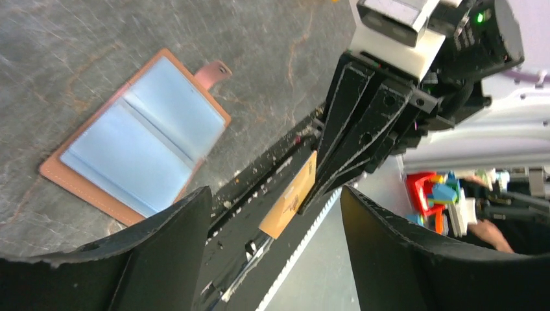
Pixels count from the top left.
**closer to camera: the brown card holder seen at (137, 138) or the spot at (342, 93)?
A: the spot at (342, 93) B: the brown card holder seen at (137, 138)**
A

**Q: distance between the brown card holder seen at (137, 138) and the spot at (157, 36)?
A: 110 millimeters B: 155 millimeters C: 78 millimeters**
A

**From this vantage point, how far off is the spot at (157, 36)?
A: 613 millimeters B: 280 millimeters**
B

**Give me the range from the camera to the spot at (523, 210).
A: 1143 millimeters B: 2354 millimeters**
A

**Quick check: how far is the spot at (231, 172) from the spot at (464, 95)?
A: 555 millimeters B: 261 millimeters**
B

**Depth estimate for the spot at (119, 200), please.
A: 233 millimeters B: 423 millimeters**
A

